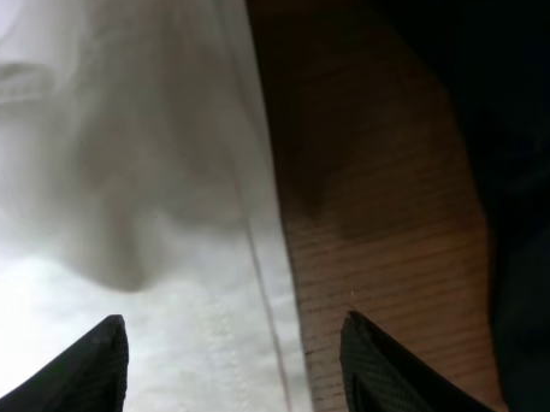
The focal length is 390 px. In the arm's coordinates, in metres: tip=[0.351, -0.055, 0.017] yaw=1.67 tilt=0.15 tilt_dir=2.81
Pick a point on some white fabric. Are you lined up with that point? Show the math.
White fabric: at (64, 201)
Spot straight below the gripper: (225, 288)
Gap right in the image ≈ -0.045 m
Gap up in the image ≈ 0.028 m
Image right, in the arm's axes = (cos(yaw), sin(yaw)) = (cos(1.67), sin(1.67)) = (-0.099, 0.995)
Image up, in the arm's axes = (-sin(yaw), cos(yaw)) = (-0.995, -0.099)
Move = gap right · image right + gap up · image up = -0.045 · (-0.099, 0.995) + 0.028 · (-0.995, -0.099) = (-0.023, -0.048) m
Goal = tip + move = (0.351, -0.055) + (-0.023, -0.048) = (0.328, -0.103) m
Distance to move = √((-0.023)² + (-0.048)²) = 0.053 m
Lined up (within 0.02 m)? 0.053 ≥ 0.02, so no
